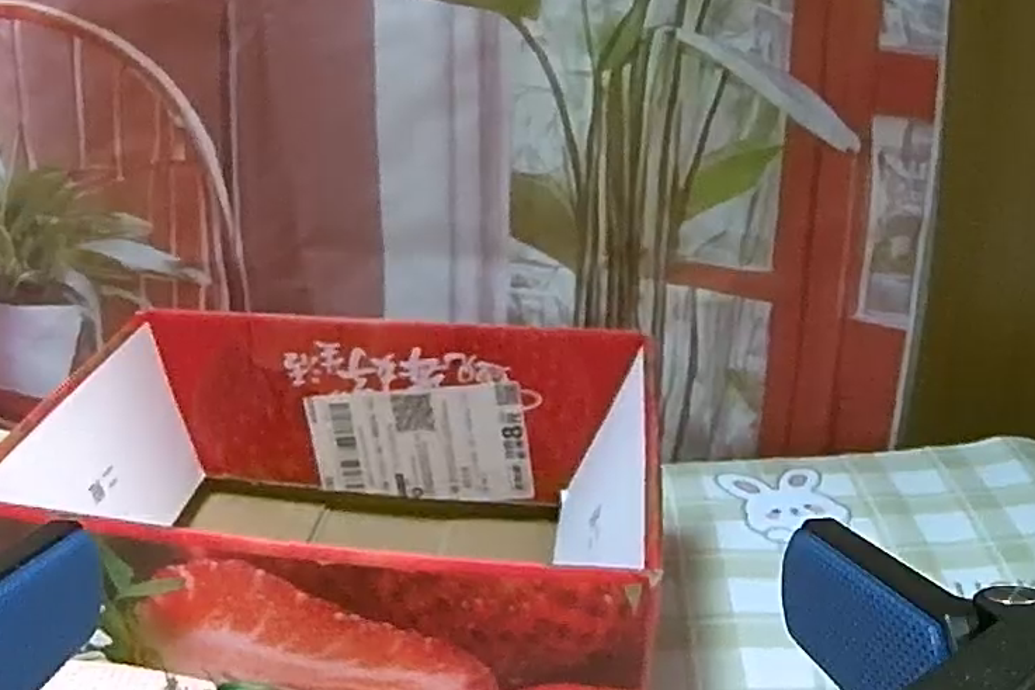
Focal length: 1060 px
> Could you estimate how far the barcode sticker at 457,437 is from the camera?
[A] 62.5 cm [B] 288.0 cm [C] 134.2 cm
A
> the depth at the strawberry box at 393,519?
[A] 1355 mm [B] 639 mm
B
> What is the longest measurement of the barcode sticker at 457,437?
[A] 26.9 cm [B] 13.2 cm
B
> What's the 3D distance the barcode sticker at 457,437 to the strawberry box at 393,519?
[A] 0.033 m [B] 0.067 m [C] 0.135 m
B
